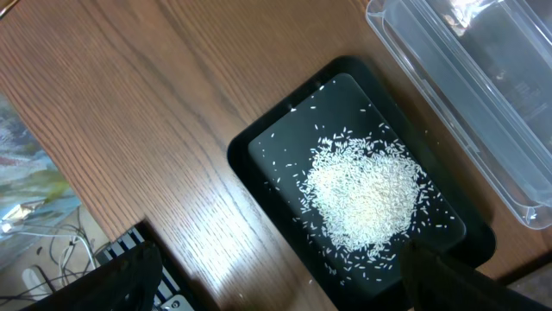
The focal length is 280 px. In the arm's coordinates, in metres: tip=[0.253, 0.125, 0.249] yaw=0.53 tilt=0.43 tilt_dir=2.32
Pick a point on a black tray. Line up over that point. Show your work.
Black tray: at (341, 99)
Going straight down, the gripper lands at: (297, 174)
Error right in the image ~ 0.053 m
Error up in the image ~ 0.093 m
Image right, in the arm's axes = (cos(yaw), sin(yaw)) = (cos(0.53), sin(0.53)) = (0.863, 0.506)
Image up, in the arm's axes = (-sin(yaw), cos(yaw)) = (-0.506, 0.863)
Move = error right * image right + error up * image up = 0.053 * (0.863, 0.506) + 0.093 * (-0.506, 0.863) = (-0.001, 0.107) m
Goal = tip + move = (0.253, 0.125) + (-0.001, 0.107) = (0.252, 0.232) m
Distance to move = sqrt((-0.001)**2 + 0.107**2) = 0.107 m
Lined up before the move (within 0.02 m)? 0.107 >= 0.02, so no
